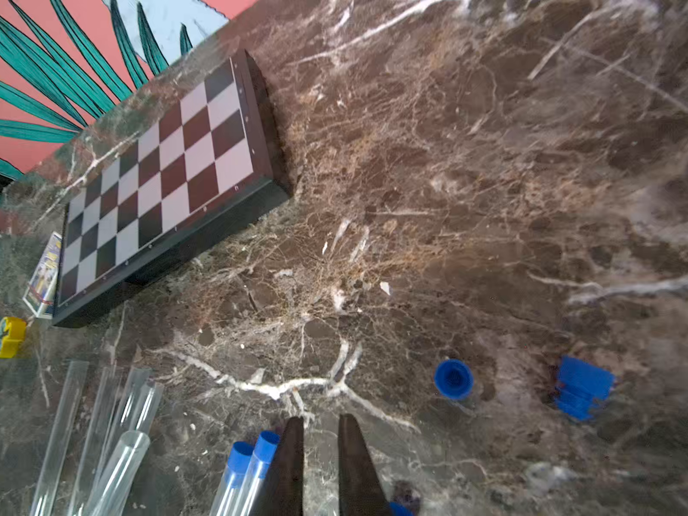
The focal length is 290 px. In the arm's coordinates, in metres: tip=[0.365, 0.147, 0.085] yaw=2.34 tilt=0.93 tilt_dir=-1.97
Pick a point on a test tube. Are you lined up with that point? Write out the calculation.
Test tube: pixel (230, 486)
Spot straight below the gripper: (380, 412)
Error right in the picture ≈ -0.093 m
Error up in the picture ≈ -0.043 m
Picture right, in the arm's axes = (cos(yaw), sin(yaw)) = (cos(2.34), sin(2.34)) = (-0.696, 0.718)
Picture up, in the arm's axes = (-sin(yaw), cos(yaw)) = (-0.718, -0.696)
Move = error right × picture right + error up × picture up = -0.093 × (-0.696, 0.718) + (-0.043) × (-0.718, -0.696) = (0.096, -0.037) m
Target = tip + move = (0.365, 0.147) + (0.096, -0.037) = (0.461, 0.110) m
Distance to move = √(0.096² + (-0.037)²) = 0.103 m
Lined up (within 0.02 m)? 0.103 ≥ 0.02, so no
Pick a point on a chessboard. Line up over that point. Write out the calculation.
Chessboard: pixel (196, 179)
Spot straight below the gripper: (380, 412)
Error right in the picture ≈ -0.133 m
Error up in the picture ≈ 0.158 m
Picture right, in the arm's axes = (cos(yaw), sin(yaw)) = (cos(2.34), sin(2.34)) = (-0.696, 0.718)
Picture up, in the arm's axes = (-sin(yaw), cos(yaw)) = (-0.718, -0.696)
Move = error right × picture right + error up × picture up = -0.133 × (-0.696, 0.718) + 0.158 × (-0.718, -0.696) = (-0.021, -0.205) m
Target = tip + move = (0.365, 0.147) + (-0.021, -0.205) = (0.344, -0.058) m
Distance to move = √((-0.021)² + (-0.205)²) = 0.206 m
Lined up before moving (within 0.02 m)? 0.206 ≥ 0.02, so no
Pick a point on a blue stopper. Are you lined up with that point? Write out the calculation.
Blue stopper: pixel (454, 377)
Spot straight below the gripper: (380, 412)
Error right in the picture ≈ 0.039 m
Error up in the picture ≈ 0.016 m
Picture right, in the arm's axes = (cos(yaw), sin(yaw)) = (cos(2.34), sin(2.34)) = (-0.696, 0.718)
Picture up, in the arm's axes = (-sin(yaw), cos(yaw)) = (-0.718, -0.696)
Move = error right × picture right + error up × picture up = 0.039 × (-0.696, 0.718) + 0.016 × (-0.718, -0.696) = (-0.039, 0.017) m
Target = tip + move = (0.365, 0.147) + (-0.039, 0.017) = (0.326, 0.164) m
Distance to move = √((-0.039)² + 0.017²) = 0.043 m
Lined up (within 0.02 m)? 0.043 ≥ 0.02, so no
